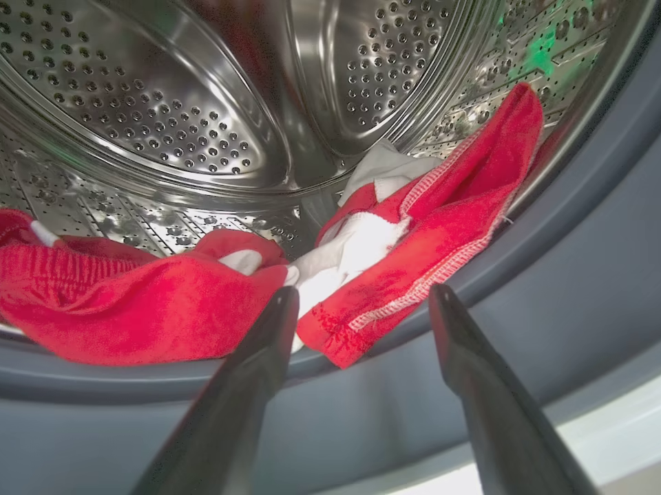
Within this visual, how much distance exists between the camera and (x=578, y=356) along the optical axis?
11.8 centimetres

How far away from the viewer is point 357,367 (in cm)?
15.5

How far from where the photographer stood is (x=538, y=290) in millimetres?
138

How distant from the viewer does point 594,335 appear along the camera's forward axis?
11.7 cm

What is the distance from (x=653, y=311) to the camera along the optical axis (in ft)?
0.345

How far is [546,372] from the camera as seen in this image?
0.122m

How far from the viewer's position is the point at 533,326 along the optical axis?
0.439 feet
